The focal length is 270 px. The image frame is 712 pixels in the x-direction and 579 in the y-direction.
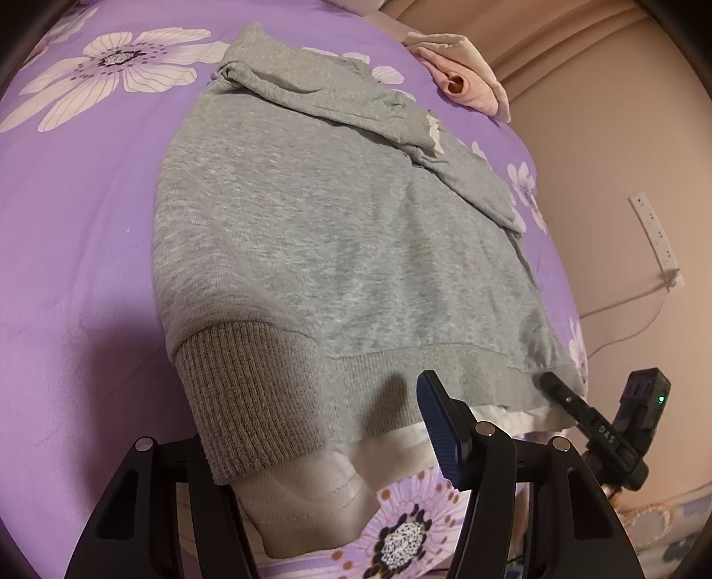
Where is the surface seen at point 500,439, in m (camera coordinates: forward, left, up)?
(0.069, -0.045, -0.042)

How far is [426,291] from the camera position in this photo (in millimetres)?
164

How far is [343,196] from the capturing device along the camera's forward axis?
16.8 centimetres

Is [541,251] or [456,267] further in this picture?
[541,251]

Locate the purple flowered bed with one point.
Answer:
[80,223]

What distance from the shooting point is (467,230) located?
0.868ft

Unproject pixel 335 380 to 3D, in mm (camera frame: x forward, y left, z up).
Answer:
(116, 8, -33)

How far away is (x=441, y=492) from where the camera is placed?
135mm

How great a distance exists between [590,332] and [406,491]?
1109 mm

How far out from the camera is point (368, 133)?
232 mm

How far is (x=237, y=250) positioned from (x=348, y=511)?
0.355 ft

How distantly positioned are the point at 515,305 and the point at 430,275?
0.163m

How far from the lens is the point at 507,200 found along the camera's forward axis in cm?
37.0

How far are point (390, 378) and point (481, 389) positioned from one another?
0.231 ft

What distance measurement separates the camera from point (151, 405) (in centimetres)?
7.9

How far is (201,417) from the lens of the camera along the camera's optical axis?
63 millimetres

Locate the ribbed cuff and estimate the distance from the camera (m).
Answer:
(249, 392), 0.068 m

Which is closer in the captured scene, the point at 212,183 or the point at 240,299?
the point at 240,299

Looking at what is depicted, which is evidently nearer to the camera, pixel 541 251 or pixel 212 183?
pixel 212 183
